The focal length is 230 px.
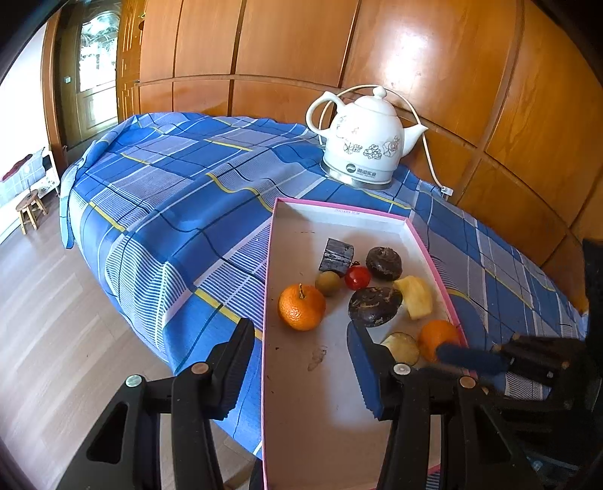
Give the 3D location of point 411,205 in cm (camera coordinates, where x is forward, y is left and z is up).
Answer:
(40.0, -21.5, 11.1)

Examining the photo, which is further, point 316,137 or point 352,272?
point 316,137

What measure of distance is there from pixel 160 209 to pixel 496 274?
0.570m

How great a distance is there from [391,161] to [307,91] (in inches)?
14.08

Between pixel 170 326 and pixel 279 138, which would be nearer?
pixel 170 326

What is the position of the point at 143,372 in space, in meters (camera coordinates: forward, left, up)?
(0.568, 0.512, -0.359)

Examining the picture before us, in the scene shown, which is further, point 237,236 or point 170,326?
point 237,236

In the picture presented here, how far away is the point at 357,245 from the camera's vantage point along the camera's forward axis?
283 millimetres

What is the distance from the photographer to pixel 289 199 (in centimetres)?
28.0

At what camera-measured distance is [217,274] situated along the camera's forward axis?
0.728ft

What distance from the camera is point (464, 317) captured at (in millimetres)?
208

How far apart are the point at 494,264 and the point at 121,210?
0.666m

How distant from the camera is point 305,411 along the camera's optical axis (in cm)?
14.7

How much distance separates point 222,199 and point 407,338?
10.66 inches

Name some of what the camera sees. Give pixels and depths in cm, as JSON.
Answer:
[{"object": "pink-rimmed box", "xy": [339, 209], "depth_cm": 29.0}, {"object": "white kettle", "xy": [364, 146], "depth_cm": 35.4}, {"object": "counter", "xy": [170, 210], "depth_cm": 26.4}]

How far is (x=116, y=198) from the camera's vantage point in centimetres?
28.6

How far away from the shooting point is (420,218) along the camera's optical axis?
34.7cm

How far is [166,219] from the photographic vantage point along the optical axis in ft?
0.838
